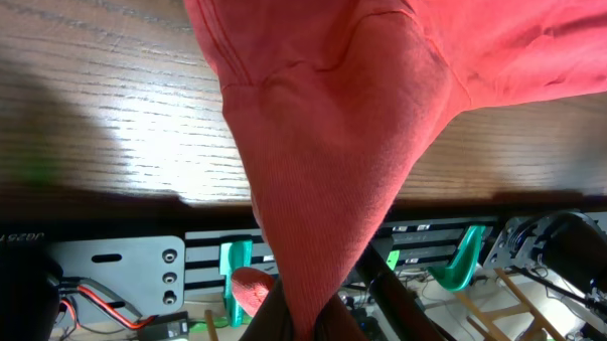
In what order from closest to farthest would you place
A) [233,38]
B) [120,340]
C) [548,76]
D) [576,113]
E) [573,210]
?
1. [233,38]
2. [120,340]
3. [548,76]
4. [576,113]
5. [573,210]

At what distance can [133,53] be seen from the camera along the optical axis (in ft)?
0.574

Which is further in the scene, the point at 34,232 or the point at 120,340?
the point at 120,340

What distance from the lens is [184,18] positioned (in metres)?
0.176

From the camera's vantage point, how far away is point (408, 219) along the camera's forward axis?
11.51 inches

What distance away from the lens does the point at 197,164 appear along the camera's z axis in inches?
8.54

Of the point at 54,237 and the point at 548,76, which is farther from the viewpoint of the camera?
the point at 548,76

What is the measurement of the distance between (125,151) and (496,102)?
28.3 cm

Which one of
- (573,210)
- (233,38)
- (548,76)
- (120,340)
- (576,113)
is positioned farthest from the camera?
(573,210)

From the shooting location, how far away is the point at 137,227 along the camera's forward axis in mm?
210

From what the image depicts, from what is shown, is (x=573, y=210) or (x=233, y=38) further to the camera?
(x=573, y=210)

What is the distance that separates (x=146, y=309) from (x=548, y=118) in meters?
0.379

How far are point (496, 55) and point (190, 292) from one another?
0.945 ft

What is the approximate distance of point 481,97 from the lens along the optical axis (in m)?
0.260

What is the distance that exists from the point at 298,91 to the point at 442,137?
0.162m

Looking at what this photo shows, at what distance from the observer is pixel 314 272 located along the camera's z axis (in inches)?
3.47

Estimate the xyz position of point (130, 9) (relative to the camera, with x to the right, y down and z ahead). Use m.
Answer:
(-0.088, -0.082, 0.166)

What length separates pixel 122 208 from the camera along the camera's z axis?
21.3 cm

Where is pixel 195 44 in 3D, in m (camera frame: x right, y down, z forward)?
(-0.060, -0.070, 0.183)

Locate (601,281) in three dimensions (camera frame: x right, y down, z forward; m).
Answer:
(0.283, 0.105, 0.307)

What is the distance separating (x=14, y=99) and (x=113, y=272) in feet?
0.347

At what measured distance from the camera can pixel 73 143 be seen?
186mm

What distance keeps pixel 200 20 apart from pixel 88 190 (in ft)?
0.408
